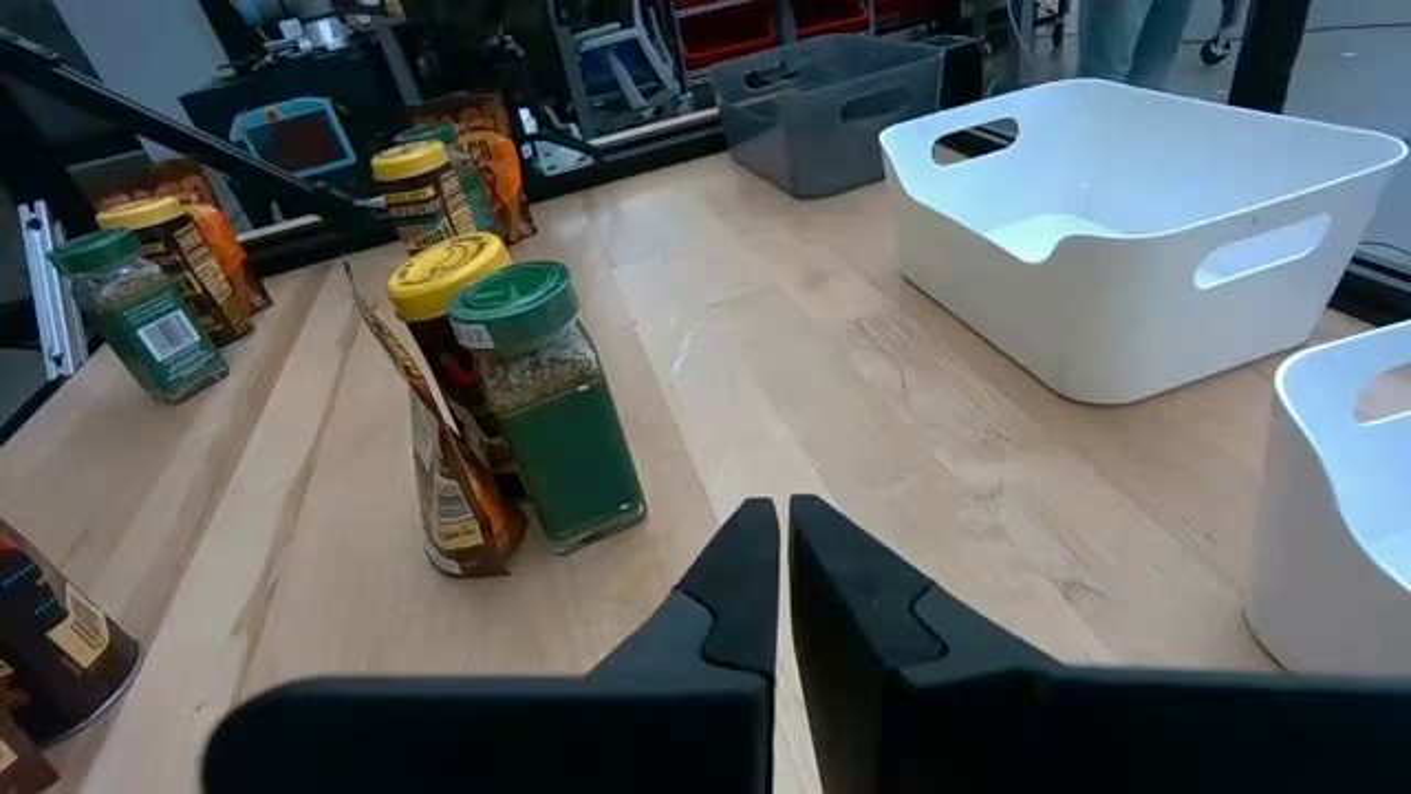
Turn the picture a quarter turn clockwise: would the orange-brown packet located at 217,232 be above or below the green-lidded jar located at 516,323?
above
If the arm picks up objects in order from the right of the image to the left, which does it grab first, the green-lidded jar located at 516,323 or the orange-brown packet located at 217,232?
the green-lidded jar
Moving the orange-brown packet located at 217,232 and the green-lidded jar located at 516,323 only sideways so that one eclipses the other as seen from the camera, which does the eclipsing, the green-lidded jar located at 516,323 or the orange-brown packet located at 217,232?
the green-lidded jar
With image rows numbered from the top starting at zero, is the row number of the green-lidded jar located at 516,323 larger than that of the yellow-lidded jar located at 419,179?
yes
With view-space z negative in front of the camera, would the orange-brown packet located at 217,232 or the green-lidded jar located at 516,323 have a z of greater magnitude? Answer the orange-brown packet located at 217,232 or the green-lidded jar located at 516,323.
the orange-brown packet
